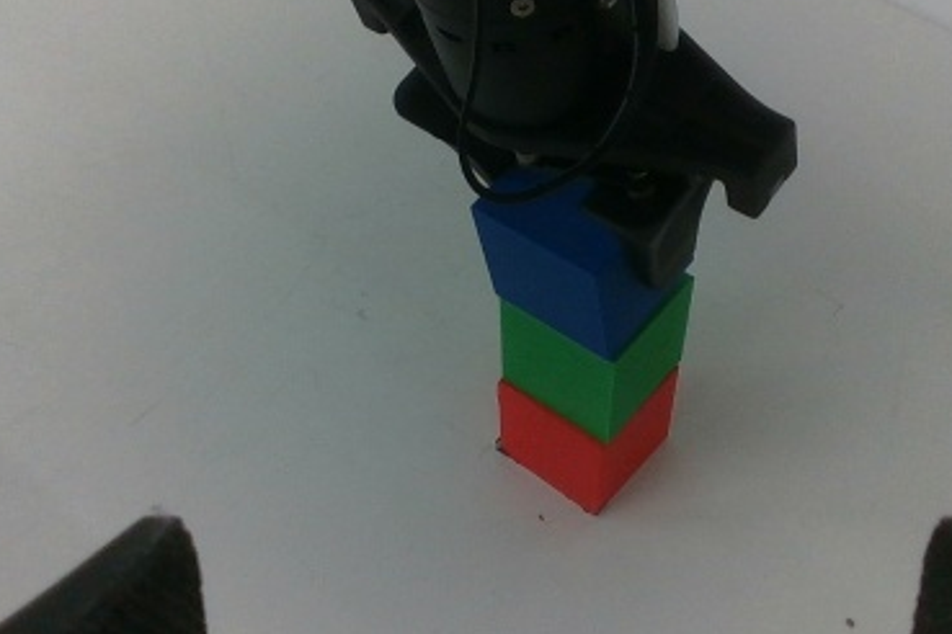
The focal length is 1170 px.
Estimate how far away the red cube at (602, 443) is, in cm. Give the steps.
Real size ≈ 6.5 cm
Edge pixels: (502, 449), (661, 441)
Size in the image = sqrt((661 - 502)^2 + (449 - 441)^2) = 159 px
Depth = focal length * real size / size in the image = 1170 * 6.5 / 159 = 47.8 cm
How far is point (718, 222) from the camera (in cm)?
56.2
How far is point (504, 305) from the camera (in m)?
0.404
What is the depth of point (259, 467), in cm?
48.5
